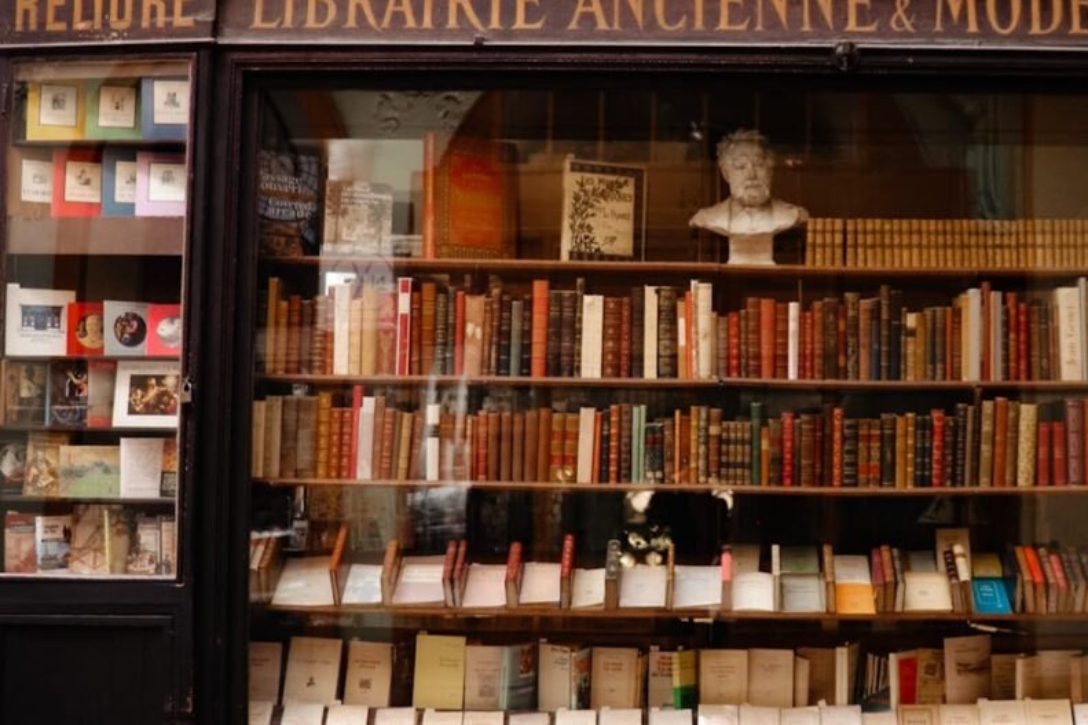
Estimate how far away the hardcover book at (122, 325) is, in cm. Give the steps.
Endpoints: (125, 301), (125, 356)
Actual size ≈ 17.8 cm
Size in pixels = 356 - 301 = 55 px
Focal length ≈ 1190 px
Depth = focal length × actual size / size in pixels = 1190 × 17.8 / 55 = 385.1 cm
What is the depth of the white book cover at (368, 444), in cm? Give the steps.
Endpoints: (372, 396), (366, 481)
Actual size ≈ 28.0 cm
Size in pixels = √((372 - 366)² + (481 - 396)²) = 85 px
Depth = focal length × actual size / size in pixels = 1190 × 28.0 / 85 = 392.0 cm
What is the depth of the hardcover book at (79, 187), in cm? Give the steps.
Endpoints: (76, 147), (76, 217)
Actual size ≈ 23.1 cm
Size in pixels = 217 - 147 = 70 px
Depth = focal length × actual size / size in pixels = 1190 × 23.1 / 70 = 392.7 cm
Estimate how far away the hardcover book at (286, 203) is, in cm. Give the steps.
Endpoints: (289, 149), (289, 257)
Actual size ≈ 35.7 cm
Size in pixels = 257 - 149 = 108 px
Depth = focal length × actual size / size in pixels = 1190 × 35.7 / 108 = 393.4 cm
